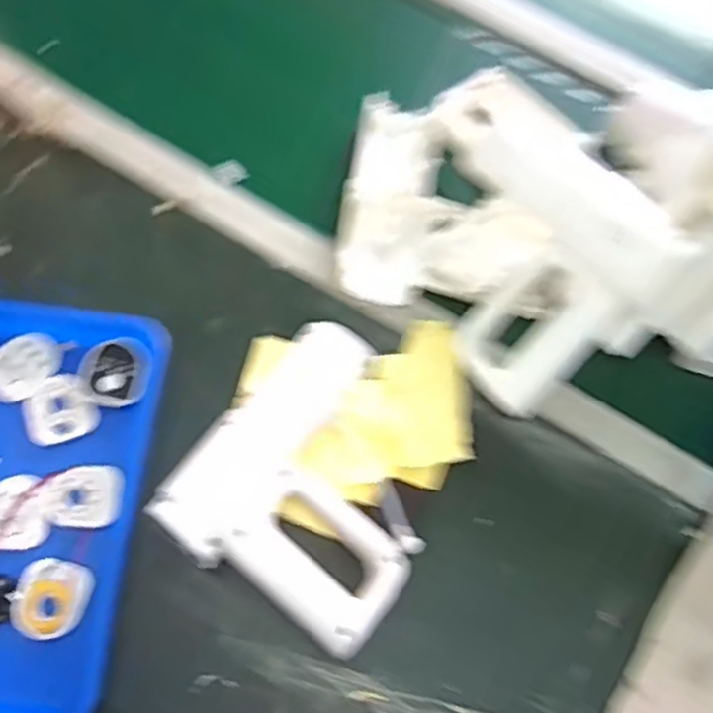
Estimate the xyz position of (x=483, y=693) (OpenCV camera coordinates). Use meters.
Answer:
(0.098, 0.262, 0.547)

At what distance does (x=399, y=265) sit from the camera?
664 mm

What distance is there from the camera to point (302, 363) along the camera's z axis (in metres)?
0.611

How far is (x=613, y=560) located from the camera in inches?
23.40

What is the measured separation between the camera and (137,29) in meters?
1.051

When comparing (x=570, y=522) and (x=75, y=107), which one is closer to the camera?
(x=570, y=522)

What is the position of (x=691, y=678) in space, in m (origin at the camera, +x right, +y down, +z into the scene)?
(0.261, 0.252, 0.562)

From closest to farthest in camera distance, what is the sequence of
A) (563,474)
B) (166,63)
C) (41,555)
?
1. (41,555)
2. (563,474)
3. (166,63)

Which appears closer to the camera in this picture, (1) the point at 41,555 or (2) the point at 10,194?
(1) the point at 41,555

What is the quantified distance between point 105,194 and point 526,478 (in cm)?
47.0

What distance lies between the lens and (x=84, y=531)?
565mm

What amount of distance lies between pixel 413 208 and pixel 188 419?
0.278 metres

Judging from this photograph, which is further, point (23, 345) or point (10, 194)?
point (10, 194)

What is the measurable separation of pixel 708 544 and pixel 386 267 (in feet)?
1.164

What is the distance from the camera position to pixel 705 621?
58.4cm

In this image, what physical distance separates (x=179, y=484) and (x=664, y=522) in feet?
1.296

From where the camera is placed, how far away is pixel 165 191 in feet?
2.318

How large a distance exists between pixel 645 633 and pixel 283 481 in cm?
31.9

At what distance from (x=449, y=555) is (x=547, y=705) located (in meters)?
0.136

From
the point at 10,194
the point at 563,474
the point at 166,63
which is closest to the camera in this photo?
the point at 563,474

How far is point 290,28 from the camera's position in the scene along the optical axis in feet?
3.733

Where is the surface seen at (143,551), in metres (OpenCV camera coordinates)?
(-0.168, 0.154, 0.555)

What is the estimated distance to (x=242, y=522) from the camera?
0.535 m
